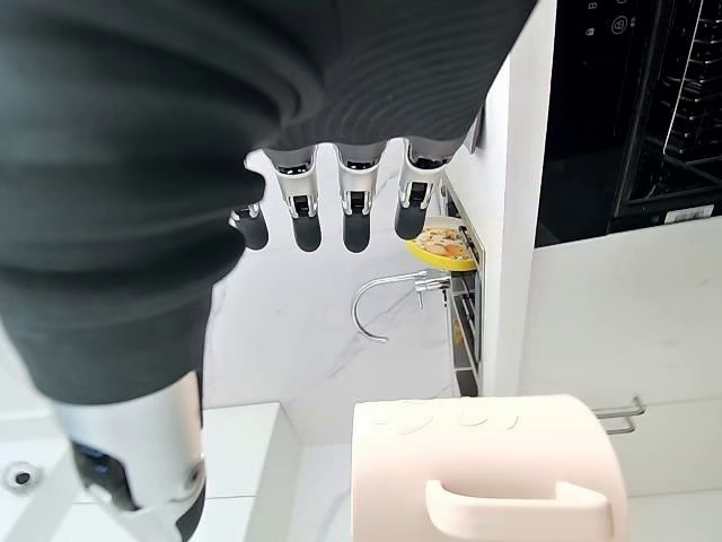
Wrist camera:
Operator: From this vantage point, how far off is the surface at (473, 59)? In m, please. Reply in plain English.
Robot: Its depth is about 0.070 metres.
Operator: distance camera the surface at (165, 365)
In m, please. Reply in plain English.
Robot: I'd say 0.062 metres.
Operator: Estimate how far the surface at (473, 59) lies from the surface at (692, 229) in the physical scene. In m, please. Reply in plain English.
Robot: Somewhere around 0.622 metres.
